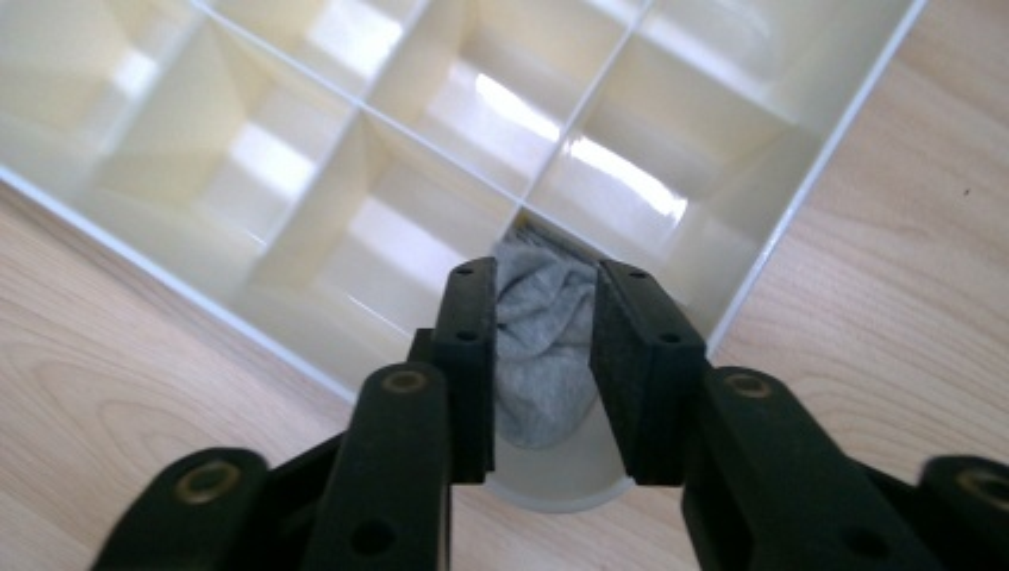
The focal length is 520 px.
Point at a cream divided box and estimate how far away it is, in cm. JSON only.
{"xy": [298, 148], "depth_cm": 20.3}
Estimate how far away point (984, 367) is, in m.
0.20
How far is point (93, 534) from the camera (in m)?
0.20
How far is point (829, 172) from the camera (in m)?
0.20
